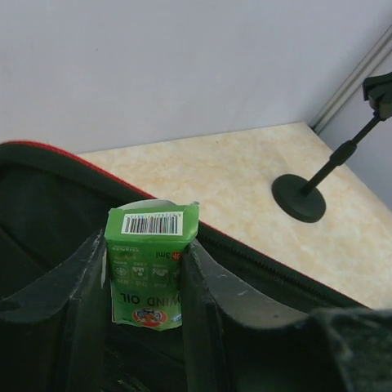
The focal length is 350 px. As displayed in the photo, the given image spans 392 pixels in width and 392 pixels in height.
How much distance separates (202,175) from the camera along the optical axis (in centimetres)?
66.0

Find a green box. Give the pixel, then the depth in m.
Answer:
[151,274], 0.130 m

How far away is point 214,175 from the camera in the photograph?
67.2cm

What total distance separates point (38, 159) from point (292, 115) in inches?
32.18

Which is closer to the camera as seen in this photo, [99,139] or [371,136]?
[99,139]

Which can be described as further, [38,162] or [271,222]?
[271,222]

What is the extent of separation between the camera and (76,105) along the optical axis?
49.3 centimetres

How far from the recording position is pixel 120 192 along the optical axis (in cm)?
14.8

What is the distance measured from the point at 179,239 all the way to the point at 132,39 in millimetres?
413

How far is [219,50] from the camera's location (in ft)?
1.885

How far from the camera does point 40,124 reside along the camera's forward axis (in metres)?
0.482

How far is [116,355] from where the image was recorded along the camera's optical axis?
212 millimetres

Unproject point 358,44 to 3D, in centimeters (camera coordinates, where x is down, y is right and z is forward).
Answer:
(-31.5, 33.2, 78.6)

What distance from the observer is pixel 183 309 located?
4.43 inches

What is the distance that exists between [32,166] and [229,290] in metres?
0.104

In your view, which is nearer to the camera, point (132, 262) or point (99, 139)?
point (132, 262)

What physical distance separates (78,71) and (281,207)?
43.4 cm

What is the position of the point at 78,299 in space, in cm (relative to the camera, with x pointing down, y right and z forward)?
(2.3, -2.6, 7.5)
